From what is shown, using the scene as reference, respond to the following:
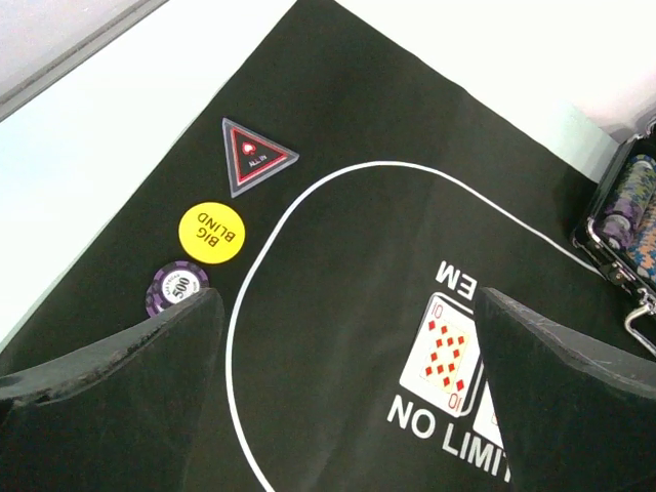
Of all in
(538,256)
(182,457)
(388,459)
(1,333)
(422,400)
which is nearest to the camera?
(182,457)

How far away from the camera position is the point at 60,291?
1.021 ft

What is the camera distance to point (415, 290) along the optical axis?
39.8 centimetres

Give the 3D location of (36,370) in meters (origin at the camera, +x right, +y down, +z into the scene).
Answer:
(-0.055, 0.023, 0.085)

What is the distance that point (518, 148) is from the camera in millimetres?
504

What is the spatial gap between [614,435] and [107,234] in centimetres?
34.0

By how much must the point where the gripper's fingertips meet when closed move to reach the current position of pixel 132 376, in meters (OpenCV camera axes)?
(-0.046, 0.009, -0.056)

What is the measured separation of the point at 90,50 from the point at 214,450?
0.338m

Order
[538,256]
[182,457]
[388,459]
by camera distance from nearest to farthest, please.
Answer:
[182,457] < [388,459] < [538,256]

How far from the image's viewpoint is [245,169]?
1.267 ft

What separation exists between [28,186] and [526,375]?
0.356 metres

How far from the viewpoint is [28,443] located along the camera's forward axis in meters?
0.065

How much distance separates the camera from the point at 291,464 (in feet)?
1.042

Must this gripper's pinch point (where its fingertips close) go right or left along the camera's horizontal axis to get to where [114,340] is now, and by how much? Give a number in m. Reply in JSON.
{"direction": "left", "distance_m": 0.054}

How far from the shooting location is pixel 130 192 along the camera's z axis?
349 millimetres

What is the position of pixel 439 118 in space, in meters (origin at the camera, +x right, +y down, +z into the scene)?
(0.123, -0.141, 0.480)

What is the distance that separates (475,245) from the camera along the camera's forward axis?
17.18 inches

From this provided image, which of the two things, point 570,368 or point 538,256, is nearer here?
point 570,368

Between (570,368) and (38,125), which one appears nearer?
(570,368)

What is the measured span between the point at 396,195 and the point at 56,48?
12.54 inches

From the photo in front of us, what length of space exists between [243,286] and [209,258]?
3.4cm

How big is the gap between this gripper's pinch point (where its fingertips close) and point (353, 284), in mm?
233

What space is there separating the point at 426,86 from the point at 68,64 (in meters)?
0.348

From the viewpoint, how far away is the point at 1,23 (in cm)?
32.4

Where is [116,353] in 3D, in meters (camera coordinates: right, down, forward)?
(-0.044, 0.022, 0.094)

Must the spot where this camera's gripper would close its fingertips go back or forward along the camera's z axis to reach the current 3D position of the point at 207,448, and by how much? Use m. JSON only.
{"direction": "forward", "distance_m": 0.156}

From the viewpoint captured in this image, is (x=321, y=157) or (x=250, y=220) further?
(x=321, y=157)
